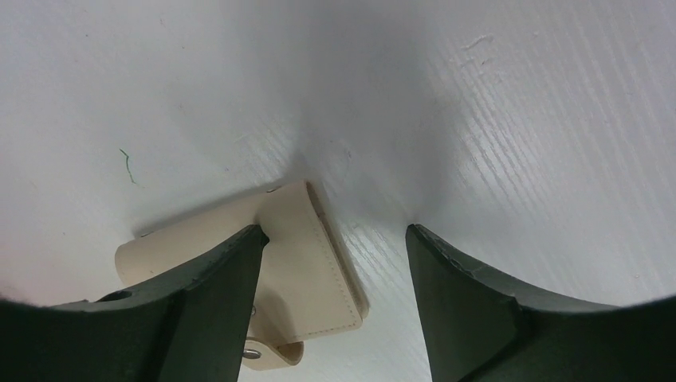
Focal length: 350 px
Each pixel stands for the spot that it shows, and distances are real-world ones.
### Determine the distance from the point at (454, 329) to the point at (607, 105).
It comes to 10.1 cm.

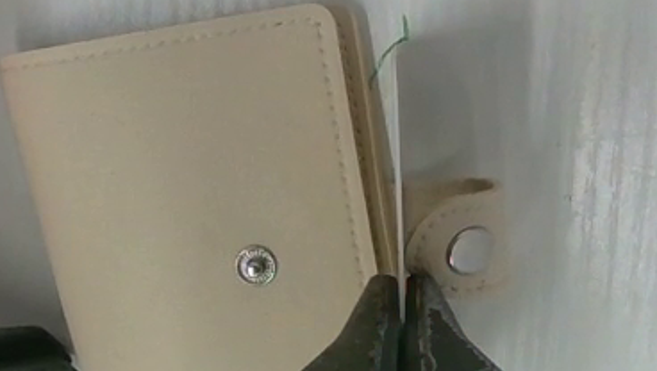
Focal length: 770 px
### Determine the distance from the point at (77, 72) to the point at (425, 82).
It comes to 7.3 cm.

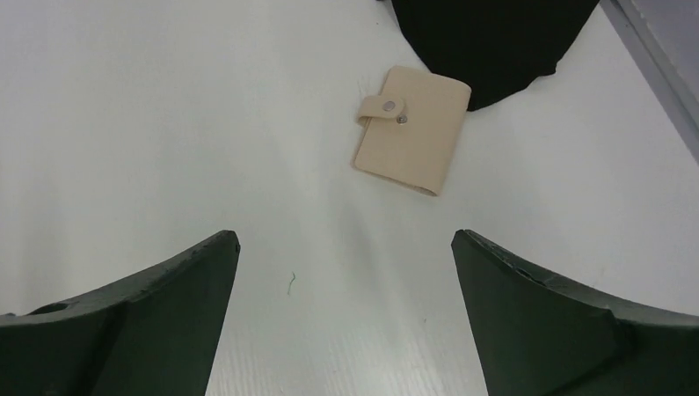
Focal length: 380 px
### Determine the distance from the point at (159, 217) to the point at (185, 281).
It comes to 23.8 cm.

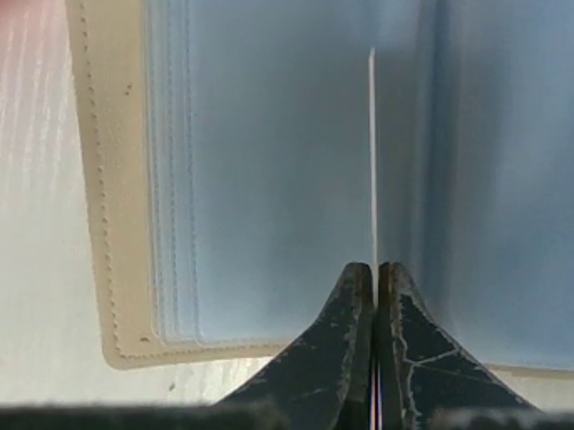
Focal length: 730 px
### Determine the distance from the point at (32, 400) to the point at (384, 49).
It comes to 14.2 cm.

